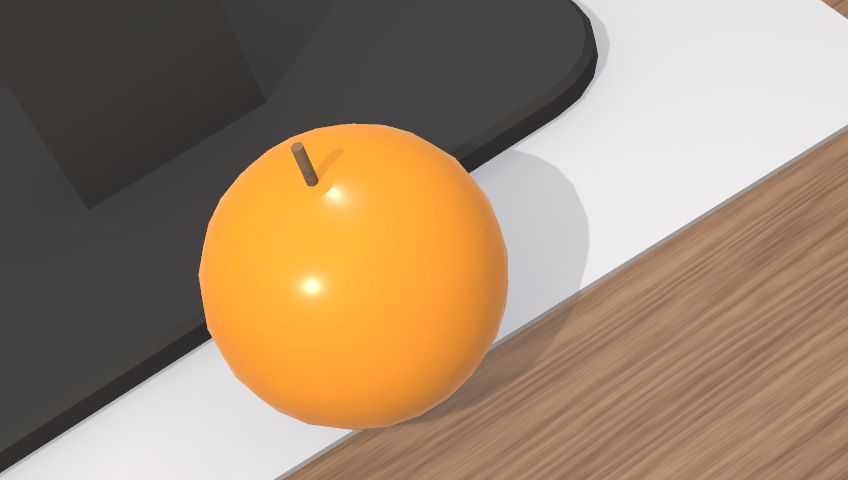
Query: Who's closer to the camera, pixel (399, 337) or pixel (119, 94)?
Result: pixel (399, 337)
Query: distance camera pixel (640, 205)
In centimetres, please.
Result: 31.8 centimetres
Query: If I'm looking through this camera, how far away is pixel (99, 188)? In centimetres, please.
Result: 34.7 centimetres
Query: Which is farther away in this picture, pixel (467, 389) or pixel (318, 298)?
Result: pixel (467, 389)
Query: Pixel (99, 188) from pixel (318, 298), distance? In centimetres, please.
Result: 11.6 centimetres
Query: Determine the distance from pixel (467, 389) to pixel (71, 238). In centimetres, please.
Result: 11.5 centimetres
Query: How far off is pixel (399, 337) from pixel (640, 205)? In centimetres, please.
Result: 8.8 centimetres
